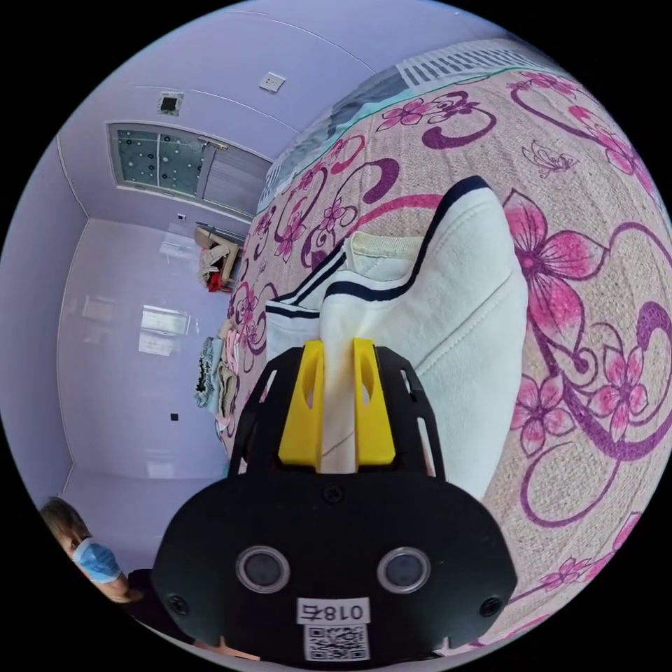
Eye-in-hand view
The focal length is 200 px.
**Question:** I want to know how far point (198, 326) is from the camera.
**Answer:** 1.98 metres

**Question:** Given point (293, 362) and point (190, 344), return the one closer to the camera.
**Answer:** point (293, 362)

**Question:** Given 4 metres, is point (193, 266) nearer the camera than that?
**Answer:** yes

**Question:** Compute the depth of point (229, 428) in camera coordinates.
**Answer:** 0.54 metres

